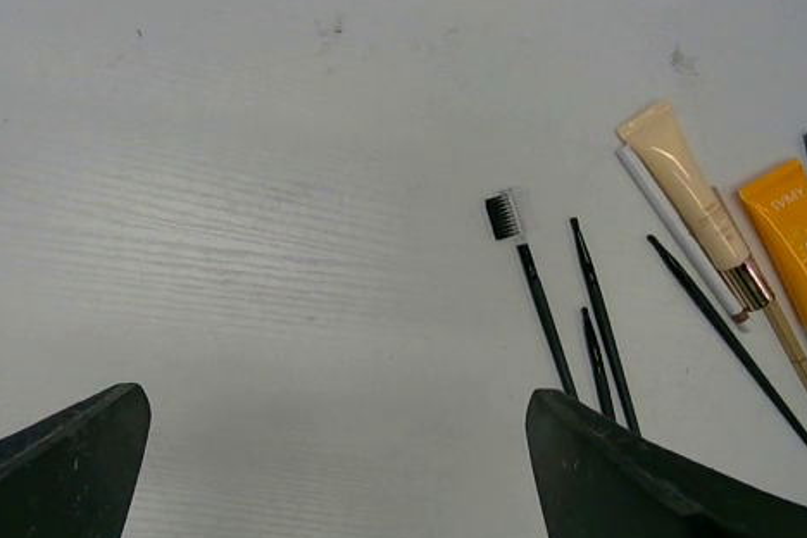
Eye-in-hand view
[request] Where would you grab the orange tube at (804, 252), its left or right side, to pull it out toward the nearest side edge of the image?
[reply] right
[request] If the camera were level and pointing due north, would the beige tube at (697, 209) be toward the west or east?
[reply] east
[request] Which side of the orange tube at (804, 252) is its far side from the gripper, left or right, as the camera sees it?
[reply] right
